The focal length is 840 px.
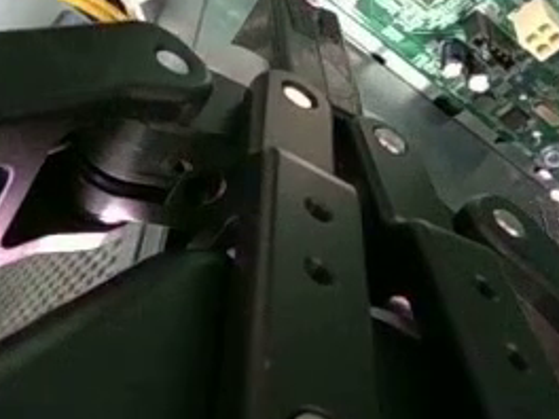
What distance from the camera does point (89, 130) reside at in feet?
0.353

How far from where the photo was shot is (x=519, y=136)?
258mm

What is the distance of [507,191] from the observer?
0.261 metres

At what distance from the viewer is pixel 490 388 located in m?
0.083

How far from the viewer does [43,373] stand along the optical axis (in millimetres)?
68

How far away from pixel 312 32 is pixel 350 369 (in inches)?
3.38

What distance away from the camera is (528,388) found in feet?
0.281

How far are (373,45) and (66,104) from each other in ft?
0.526

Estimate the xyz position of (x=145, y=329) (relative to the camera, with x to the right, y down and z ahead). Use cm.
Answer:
(-1.2, 1.1, 7.7)

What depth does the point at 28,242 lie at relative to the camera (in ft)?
0.339

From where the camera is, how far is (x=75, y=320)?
7.4cm

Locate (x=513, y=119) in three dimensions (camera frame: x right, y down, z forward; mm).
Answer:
(69, -27, 252)

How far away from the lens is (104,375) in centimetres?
7.0

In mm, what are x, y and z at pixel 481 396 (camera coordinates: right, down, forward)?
(19, 17, 82)

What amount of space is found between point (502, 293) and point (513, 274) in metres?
0.020

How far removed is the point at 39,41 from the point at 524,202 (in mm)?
196
